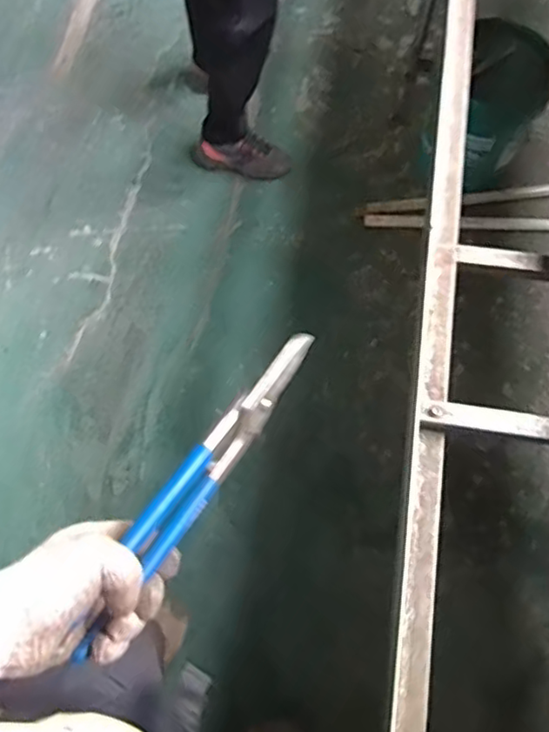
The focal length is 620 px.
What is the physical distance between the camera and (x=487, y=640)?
1.48 meters

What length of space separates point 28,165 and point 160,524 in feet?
5.54

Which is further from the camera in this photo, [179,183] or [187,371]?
[179,183]

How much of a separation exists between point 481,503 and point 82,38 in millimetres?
1936

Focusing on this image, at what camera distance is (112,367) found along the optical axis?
1.66 meters

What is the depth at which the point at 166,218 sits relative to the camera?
1.81 m

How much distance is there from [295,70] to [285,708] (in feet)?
6.04

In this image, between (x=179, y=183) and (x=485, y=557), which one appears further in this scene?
(x=179, y=183)

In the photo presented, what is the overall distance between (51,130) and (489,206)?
134.2 cm

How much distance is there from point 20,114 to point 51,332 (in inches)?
31.57

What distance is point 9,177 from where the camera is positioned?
6.207ft

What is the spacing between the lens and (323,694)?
4.537 feet

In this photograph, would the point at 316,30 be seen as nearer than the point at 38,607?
No

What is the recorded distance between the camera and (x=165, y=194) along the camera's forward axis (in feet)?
6.04

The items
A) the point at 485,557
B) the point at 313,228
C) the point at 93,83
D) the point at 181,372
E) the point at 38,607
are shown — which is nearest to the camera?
the point at 38,607

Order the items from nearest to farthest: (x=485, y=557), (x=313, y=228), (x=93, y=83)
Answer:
(x=485, y=557) → (x=313, y=228) → (x=93, y=83)

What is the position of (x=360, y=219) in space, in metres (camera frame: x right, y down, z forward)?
(0.251, -0.426, 1.799)

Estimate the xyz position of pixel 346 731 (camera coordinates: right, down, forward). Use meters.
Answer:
(0.155, 0.778, 1.330)

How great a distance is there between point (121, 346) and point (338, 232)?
693 millimetres

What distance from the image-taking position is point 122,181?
184.6 cm

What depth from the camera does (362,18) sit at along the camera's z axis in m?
2.09

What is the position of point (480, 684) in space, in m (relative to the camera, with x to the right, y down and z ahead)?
(0.487, 0.750, 1.459)

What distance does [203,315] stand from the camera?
5.632 ft
